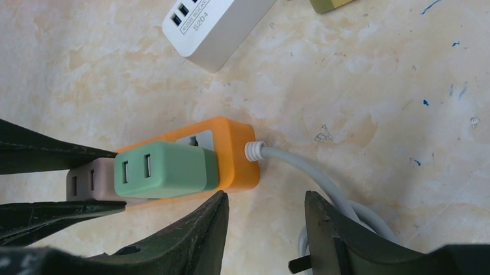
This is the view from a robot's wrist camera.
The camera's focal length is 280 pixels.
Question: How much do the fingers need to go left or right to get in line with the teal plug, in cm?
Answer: 5 centimetres left or so.

